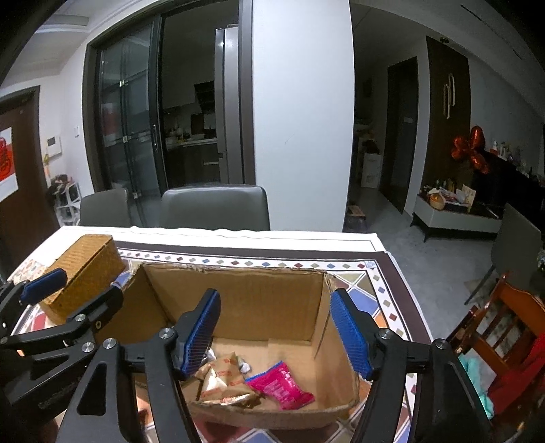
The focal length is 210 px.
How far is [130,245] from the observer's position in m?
0.533

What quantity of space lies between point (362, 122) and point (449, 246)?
2620 millimetres

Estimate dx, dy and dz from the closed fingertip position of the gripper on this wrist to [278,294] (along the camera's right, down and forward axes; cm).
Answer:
(0.2, 3.1, 10.5)

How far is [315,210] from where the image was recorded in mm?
1366

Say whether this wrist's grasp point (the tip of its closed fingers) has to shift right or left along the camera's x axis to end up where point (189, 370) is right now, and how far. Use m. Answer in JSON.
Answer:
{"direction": "left", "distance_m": 0.033}

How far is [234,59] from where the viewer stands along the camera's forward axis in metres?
0.991

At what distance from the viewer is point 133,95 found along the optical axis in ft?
3.537

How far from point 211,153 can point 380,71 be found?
10.276 ft

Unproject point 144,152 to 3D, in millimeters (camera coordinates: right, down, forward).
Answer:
(-1031, -652, 1332)

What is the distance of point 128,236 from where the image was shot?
579 mm

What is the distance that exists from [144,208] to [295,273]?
1836 mm

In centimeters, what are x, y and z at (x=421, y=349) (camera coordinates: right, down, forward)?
(6.2, 4.9, 6.4)

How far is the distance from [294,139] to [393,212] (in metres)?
1.949

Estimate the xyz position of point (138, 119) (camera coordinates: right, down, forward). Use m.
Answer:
(-1.060, -0.893, 1.188)

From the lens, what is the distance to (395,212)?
2.433m

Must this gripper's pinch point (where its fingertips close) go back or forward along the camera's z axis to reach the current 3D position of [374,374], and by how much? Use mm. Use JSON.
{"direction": "back", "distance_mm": 70}

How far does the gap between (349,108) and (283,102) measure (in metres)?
0.390

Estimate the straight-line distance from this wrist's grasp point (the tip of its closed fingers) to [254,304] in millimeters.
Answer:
128

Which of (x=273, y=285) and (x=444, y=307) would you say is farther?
(x=444, y=307)

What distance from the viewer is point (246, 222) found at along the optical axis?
24.37 inches

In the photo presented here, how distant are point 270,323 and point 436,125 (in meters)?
2.446

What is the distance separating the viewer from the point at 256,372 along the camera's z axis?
24.5cm

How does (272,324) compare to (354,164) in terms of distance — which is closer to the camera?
(272,324)

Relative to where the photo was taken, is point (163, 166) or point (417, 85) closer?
point (163, 166)

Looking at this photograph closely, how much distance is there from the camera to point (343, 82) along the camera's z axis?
3.048 ft

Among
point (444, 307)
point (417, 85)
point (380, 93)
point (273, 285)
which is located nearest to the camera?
point (273, 285)

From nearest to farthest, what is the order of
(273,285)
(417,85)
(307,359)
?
(273,285), (307,359), (417,85)
